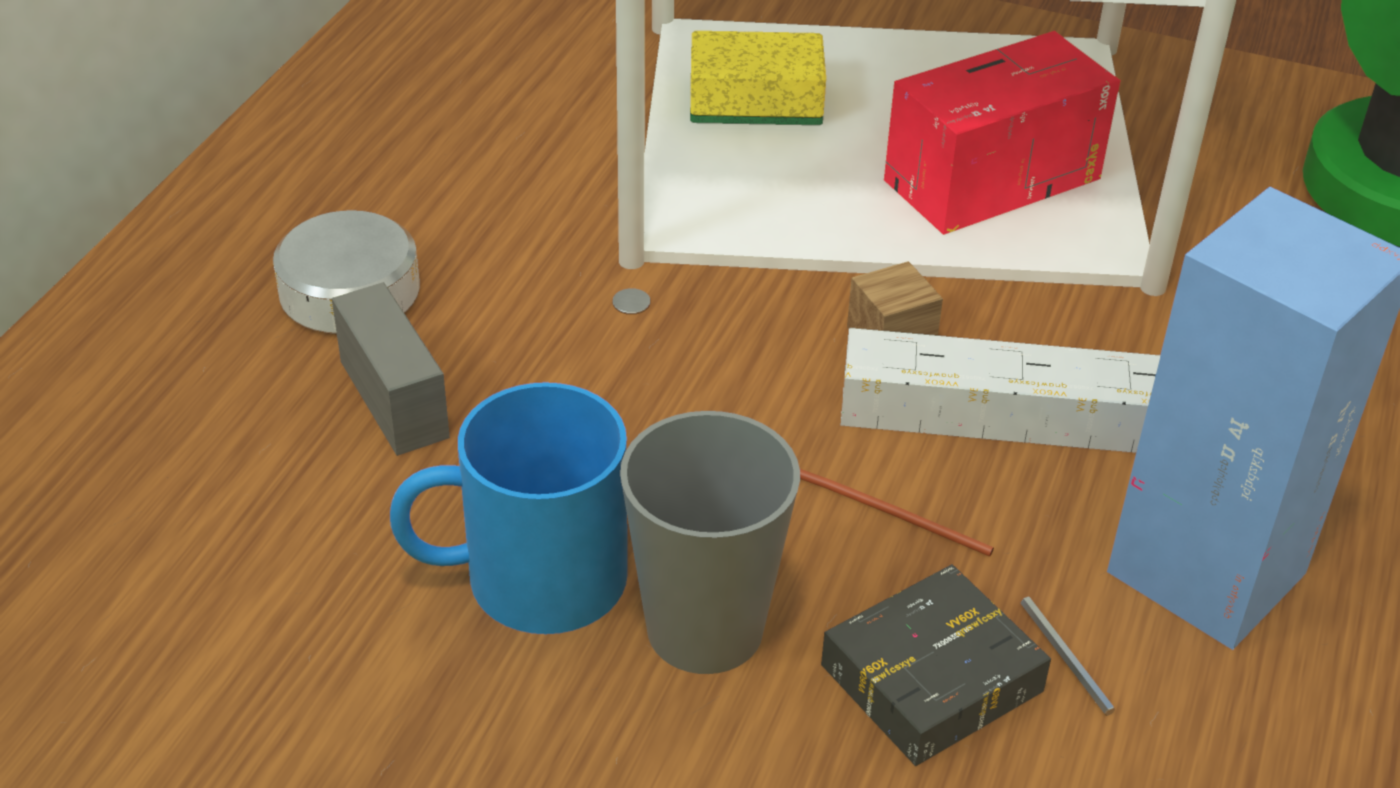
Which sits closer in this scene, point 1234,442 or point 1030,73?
point 1234,442

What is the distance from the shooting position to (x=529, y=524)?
89.1cm

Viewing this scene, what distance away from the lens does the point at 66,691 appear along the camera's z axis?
912 mm

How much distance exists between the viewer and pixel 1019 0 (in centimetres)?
285.8

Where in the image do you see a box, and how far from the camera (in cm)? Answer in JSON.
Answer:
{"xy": [999, 130], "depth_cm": 114.9}

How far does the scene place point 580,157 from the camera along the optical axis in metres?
1.255

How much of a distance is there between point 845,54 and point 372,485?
52.0 cm

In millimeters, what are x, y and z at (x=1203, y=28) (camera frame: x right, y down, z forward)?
(280, -203, 1034)

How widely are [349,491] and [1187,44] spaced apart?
2.393ft

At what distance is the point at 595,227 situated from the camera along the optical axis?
1198 mm

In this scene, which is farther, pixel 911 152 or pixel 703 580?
pixel 911 152

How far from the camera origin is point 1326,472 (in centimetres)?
91.1

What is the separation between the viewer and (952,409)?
41.16 inches

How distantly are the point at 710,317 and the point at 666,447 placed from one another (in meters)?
0.239

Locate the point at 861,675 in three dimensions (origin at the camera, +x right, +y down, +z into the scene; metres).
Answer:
(0.078, 0.136, 0.899)

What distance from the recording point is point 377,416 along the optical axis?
41.34 inches

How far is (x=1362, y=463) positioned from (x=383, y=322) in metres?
0.557

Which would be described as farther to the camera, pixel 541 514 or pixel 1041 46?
pixel 1041 46
